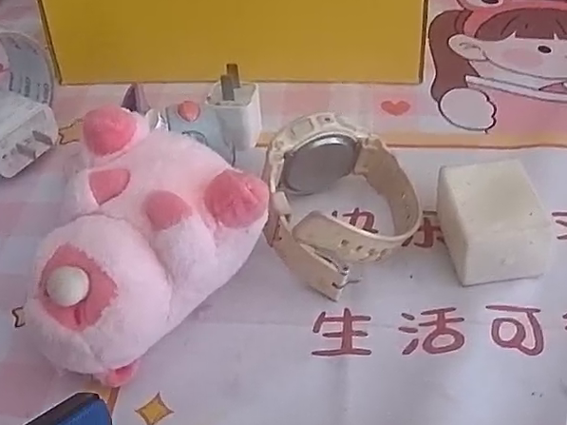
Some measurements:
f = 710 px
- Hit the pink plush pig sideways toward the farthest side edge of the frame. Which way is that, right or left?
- right
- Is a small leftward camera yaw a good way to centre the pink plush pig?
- yes
